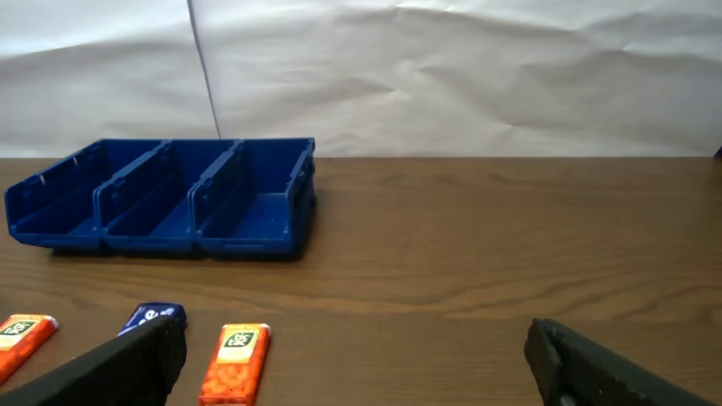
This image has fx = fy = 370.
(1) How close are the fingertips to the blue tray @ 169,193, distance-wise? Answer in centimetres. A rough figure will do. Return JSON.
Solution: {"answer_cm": 44}
